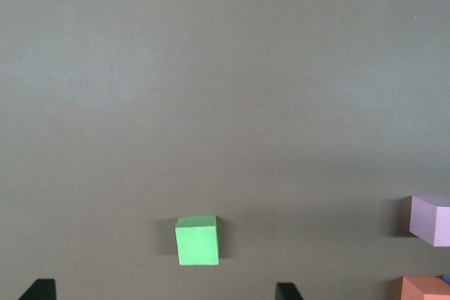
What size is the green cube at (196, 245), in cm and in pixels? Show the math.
Actual size ≈ 7.5 cm
Opposite edges: (195, 216), (198, 264)
Size in the image = √((198 − 195)² + (264 − 216)²) = 48 px
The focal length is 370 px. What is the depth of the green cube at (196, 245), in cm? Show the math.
Distance from the camera = focal length × actual size ÷ size in the image = 370 × 7.5 ÷ 48 = 57.8 cm
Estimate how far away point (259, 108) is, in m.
0.58
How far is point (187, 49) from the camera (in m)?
0.57
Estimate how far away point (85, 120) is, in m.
0.59
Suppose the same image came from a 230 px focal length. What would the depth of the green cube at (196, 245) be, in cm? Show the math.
Distance from the camera = focal length × actual size ÷ size in the image = 230 × 7.5 ÷ 48 = 35.9 cm
